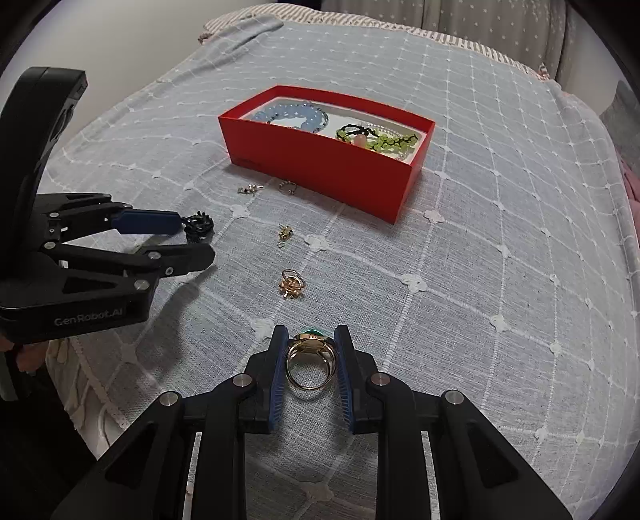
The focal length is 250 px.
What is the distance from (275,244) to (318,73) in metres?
0.49

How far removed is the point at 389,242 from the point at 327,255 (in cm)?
4.7

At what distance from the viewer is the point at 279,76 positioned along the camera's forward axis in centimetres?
41.4

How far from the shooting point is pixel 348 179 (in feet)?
0.57

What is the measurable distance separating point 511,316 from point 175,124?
0.49 m

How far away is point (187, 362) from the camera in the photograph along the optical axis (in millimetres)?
126

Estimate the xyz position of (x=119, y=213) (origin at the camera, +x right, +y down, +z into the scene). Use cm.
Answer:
(-14.0, -4.1, 13.3)

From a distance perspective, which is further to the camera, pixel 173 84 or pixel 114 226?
pixel 173 84

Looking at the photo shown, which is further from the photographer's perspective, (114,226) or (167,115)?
(167,115)

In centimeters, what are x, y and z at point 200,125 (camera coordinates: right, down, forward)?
(-16.5, -21.1, 28.7)

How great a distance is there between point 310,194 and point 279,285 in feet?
0.29

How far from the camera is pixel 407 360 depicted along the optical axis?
0.12 metres

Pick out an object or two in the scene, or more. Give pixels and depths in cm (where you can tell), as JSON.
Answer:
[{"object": "gold ring", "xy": [308, 361]}, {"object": "grey quilted bedspread", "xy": [499, 256], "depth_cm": 16.1}]

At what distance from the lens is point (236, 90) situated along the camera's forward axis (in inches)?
14.71

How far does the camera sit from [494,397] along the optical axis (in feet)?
0.35

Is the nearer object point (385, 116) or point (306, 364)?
point (306, 364)

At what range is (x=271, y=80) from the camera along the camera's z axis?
15.63 inches

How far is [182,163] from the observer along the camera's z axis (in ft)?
0.77
